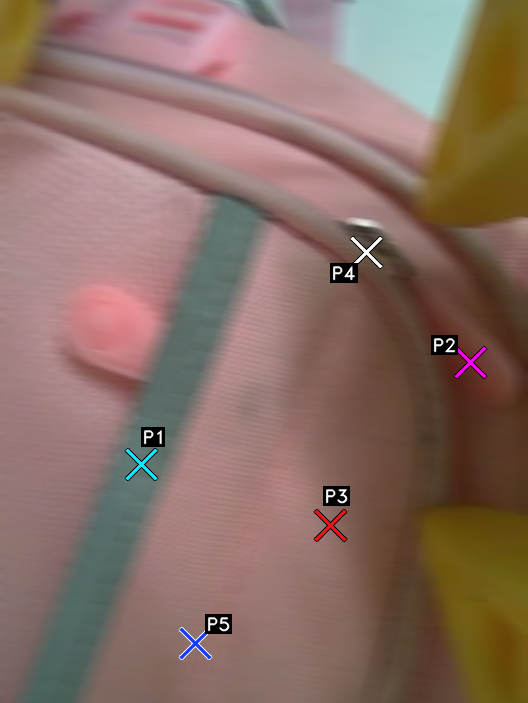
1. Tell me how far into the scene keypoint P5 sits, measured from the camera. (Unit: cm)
9.0 cm
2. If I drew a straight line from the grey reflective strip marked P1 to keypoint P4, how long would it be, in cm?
6.0 cm
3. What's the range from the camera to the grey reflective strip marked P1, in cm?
9.1 cm
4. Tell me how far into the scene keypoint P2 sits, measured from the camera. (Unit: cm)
11.0 cm
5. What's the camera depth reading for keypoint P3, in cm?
9.8 cm
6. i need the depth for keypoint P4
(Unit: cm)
10.7 cm
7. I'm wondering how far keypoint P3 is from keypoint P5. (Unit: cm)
3.2 cm
